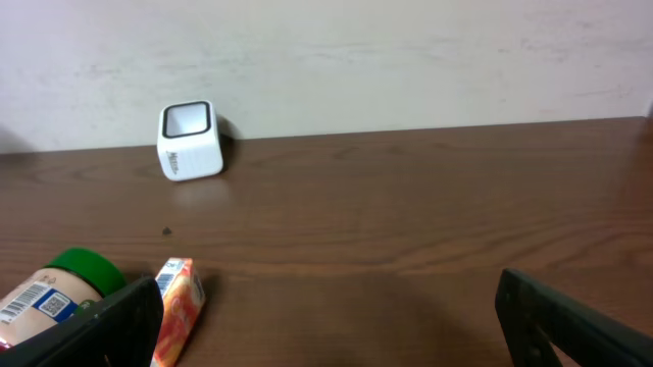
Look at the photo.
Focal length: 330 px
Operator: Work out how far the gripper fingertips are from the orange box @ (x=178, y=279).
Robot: My estimate: 20.1 cm.
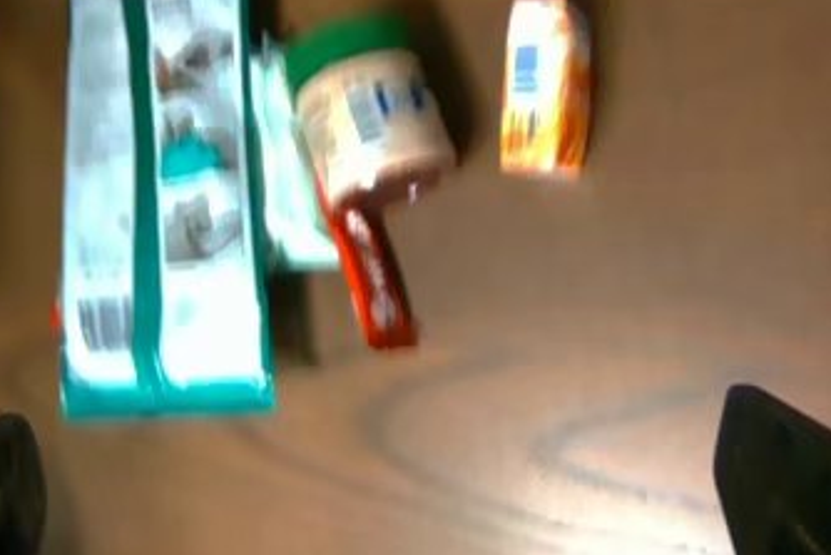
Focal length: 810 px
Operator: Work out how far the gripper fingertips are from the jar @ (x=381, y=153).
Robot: My estimate: 27.4 cm.
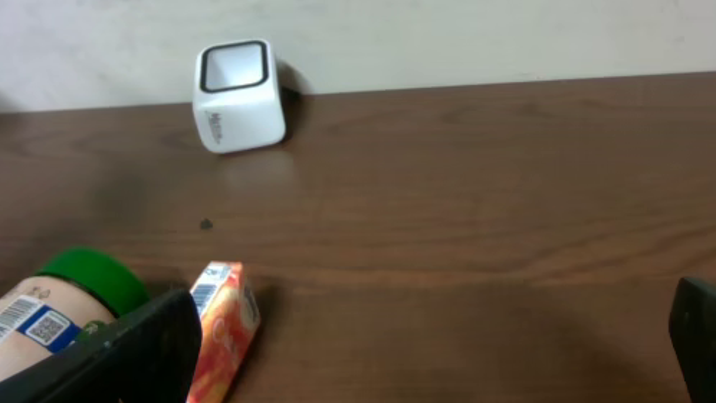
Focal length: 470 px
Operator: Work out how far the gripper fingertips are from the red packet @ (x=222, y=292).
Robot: My estimate: 20.1 cm.
